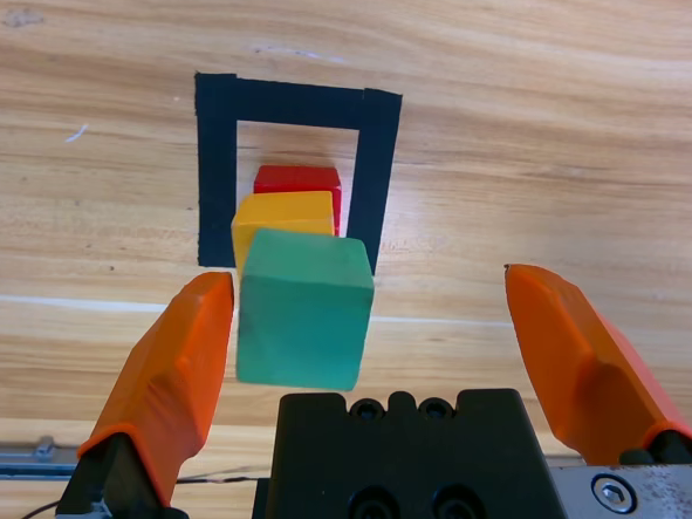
Would point (497, 480) be more than 3 centimetres from the camera in this shot? (Y/N)
=> Y.
Depth reading at point (442, 169) (cm)? Roughly is fine.
=> Approximately 25 centimetres.
Find how much deeper point (379, 296) is than point (337, 333) in this image. Measure in cm. Roughly is fine.
=> Approximately 14 centimetres.
Range to point (26, 268) (cm)? Roughly is fine.
=> Approximately 25 centimetres.
